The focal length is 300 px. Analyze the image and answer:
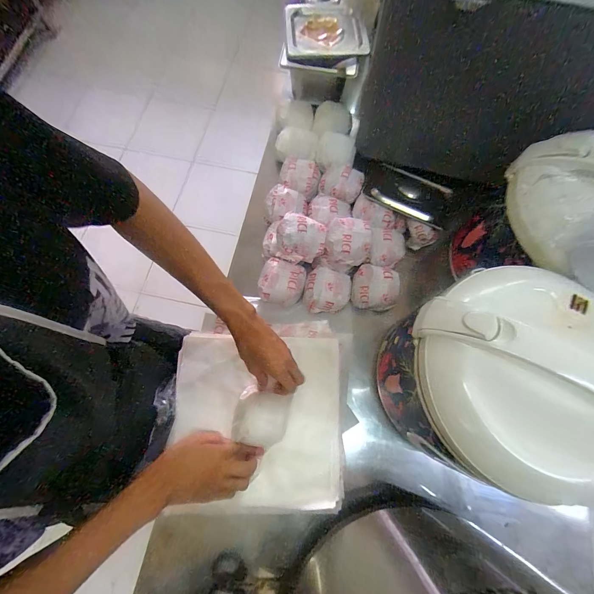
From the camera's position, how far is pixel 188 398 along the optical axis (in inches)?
19.58

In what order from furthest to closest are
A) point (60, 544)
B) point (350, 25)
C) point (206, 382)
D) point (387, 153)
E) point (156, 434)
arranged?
point (387, 153) → point (350, 25) → point (206, 382) → point (156, 434) → point (60, 544)

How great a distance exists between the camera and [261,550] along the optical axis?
0.453 meters

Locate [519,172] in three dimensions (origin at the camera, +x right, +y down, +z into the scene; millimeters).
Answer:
(309, -173, 414)

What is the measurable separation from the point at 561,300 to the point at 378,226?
1.047 ft

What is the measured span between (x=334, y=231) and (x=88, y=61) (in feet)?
4.507

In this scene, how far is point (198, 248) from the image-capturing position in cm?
40.8

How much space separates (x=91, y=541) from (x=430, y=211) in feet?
2.265

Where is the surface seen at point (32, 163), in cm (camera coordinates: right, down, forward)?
(-27.6, -13.9, 31.2)

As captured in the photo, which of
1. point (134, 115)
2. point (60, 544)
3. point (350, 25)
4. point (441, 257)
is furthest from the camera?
point (134, 115)

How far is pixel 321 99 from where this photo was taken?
2.187ft

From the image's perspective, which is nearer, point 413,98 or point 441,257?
point 441,257

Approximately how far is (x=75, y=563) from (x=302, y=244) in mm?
493

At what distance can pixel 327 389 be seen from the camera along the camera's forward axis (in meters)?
0.512

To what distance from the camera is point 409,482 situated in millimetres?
475

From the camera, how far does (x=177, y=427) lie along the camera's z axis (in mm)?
479

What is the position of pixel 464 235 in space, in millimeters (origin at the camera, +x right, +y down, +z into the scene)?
(291, -107, 519)

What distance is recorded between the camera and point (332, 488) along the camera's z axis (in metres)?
0.455

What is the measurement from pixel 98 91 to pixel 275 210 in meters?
1.201

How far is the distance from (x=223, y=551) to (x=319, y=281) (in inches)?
17.61

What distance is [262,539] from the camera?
460mm

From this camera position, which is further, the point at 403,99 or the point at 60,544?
the point at 403,99

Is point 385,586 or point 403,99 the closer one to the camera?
point 385,586
